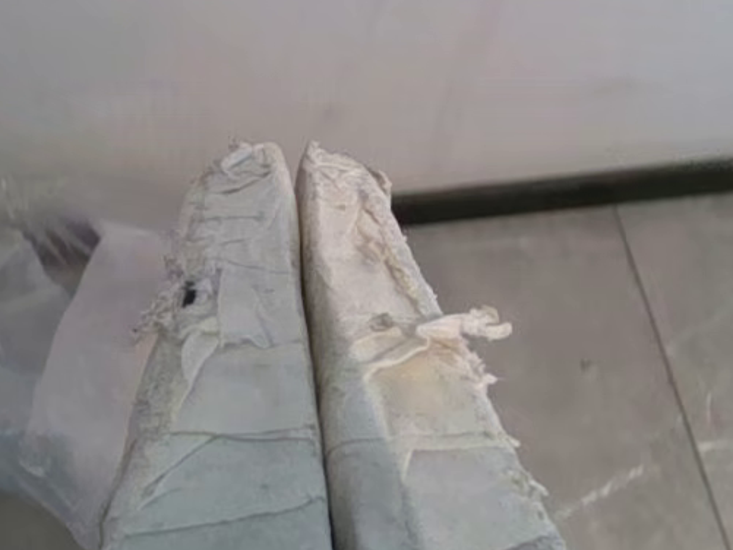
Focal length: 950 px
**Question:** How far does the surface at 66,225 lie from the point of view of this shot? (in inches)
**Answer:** ~24.1 in

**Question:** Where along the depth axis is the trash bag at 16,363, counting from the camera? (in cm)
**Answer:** ~52.8 cm

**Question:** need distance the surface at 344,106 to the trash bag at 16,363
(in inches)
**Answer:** ~12.0 in

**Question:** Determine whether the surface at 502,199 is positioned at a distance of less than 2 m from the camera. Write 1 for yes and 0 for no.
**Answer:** 1

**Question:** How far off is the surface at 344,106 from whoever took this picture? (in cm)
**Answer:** ~69.3 cm

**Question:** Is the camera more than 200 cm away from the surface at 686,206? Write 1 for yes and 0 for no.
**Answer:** 0

